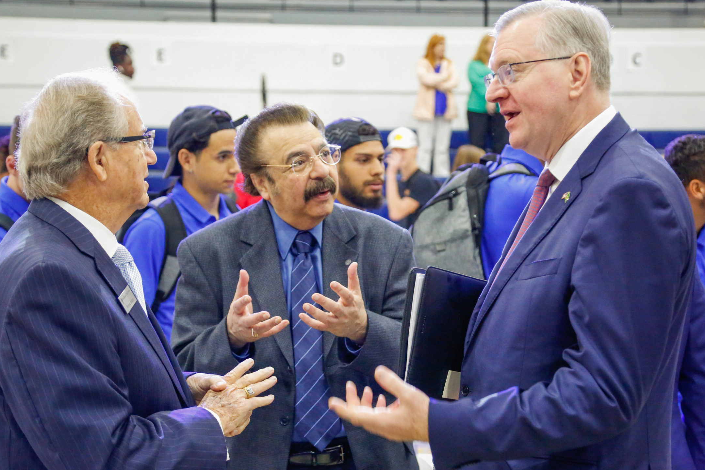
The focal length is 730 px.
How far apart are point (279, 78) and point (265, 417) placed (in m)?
8.36

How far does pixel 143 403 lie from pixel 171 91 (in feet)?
28.9

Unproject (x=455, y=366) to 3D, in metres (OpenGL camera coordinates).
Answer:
(0.23, -0.30, -1.62)

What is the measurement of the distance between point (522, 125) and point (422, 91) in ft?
24.3

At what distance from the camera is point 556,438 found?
3.98ft

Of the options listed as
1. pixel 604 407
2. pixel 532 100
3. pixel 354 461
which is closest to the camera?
pixel 604 407

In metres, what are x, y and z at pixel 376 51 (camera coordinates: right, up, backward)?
(0.33, 2.51, -9.95)

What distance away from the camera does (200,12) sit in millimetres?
11040

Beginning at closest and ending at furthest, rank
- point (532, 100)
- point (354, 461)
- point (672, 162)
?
point (532, 100) → point (354, 461) → point (672, 162)

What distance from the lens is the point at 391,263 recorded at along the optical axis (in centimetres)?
211

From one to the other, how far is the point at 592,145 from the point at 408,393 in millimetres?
598

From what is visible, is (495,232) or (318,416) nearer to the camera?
(318,416)

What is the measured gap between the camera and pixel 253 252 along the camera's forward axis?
2.08 m

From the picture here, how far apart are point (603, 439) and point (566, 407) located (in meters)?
0.11

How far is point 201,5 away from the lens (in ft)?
36.0

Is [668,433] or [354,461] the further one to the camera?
[354,461]

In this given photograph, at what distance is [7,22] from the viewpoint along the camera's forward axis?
31.9ft

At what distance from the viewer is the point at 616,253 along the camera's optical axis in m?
1.22

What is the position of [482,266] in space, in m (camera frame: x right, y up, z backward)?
(0.53, -0.13, -2.97)

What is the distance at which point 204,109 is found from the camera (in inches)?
131

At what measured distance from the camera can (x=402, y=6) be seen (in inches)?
434

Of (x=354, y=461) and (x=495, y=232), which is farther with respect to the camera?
(x=495, y=232)

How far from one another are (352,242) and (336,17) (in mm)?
9247
